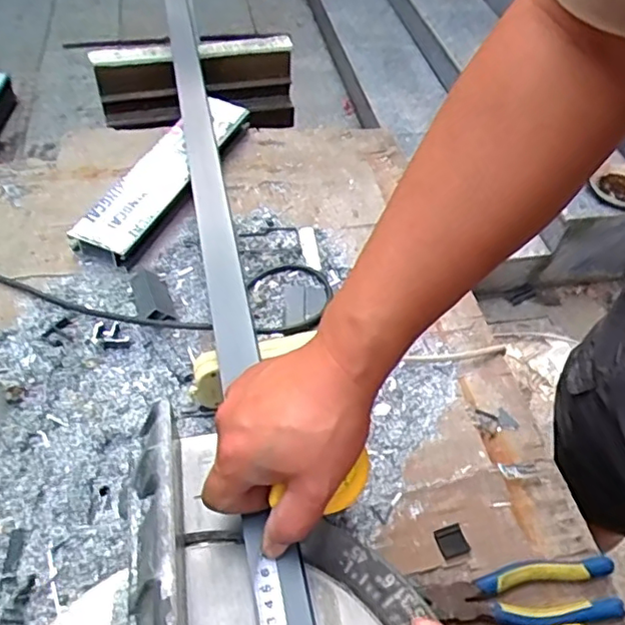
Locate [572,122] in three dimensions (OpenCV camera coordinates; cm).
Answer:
(14.2, -10.4, 32.8)

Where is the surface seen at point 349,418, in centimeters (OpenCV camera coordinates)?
(2.3, 6.7, 38.1)

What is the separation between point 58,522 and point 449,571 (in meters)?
0.339

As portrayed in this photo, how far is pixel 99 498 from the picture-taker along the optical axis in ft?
1.744

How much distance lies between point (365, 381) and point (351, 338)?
0.096ft

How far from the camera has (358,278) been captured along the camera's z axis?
1.251ft

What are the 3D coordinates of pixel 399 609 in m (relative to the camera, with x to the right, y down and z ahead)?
(0.065, 0.221, 0.448)

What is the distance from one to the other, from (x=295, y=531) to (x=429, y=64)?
235.8cm

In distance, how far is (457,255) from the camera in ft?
1.174

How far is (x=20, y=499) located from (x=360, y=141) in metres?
0.676

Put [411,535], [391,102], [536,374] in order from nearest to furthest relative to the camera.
[411,535] → [536,374] → [391,102]

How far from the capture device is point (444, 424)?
24.12 inches

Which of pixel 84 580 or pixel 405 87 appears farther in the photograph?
pixel 405 87

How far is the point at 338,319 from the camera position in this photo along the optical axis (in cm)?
38.7

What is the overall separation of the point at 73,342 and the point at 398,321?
41.5 cm

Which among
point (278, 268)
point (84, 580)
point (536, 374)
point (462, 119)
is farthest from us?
point (536, 374)

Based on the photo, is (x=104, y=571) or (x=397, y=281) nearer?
(x=397, y=281)

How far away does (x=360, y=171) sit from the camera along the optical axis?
88.3cm

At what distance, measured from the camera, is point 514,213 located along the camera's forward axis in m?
0.350

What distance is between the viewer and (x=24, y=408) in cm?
58.7

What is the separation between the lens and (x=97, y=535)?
505 mm

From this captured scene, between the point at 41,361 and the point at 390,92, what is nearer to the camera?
the point at 41,361

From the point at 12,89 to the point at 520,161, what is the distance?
2.628 metres
